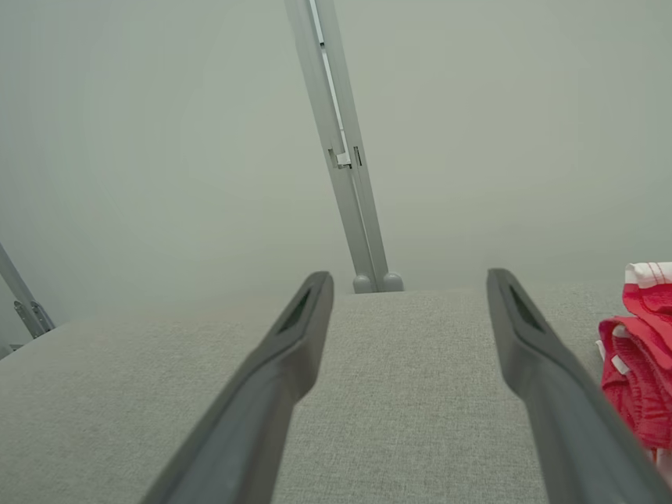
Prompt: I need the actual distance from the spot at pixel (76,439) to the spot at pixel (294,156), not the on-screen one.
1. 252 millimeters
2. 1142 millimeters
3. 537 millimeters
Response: 3. 537 millimeters

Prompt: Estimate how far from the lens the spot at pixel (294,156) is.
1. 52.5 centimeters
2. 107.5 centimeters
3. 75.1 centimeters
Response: 3. 75.1 centimeters

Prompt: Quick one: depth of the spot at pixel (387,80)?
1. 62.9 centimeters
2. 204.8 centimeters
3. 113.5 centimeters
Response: 1. 62.9 centimeters

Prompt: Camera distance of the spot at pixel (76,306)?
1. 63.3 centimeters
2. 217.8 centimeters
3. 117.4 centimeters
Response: 3. 117.4 centimeters

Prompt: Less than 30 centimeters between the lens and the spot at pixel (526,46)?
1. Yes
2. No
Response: 2. No

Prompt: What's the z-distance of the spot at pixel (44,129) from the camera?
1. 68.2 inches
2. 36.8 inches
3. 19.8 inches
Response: 2. 36.8 inches

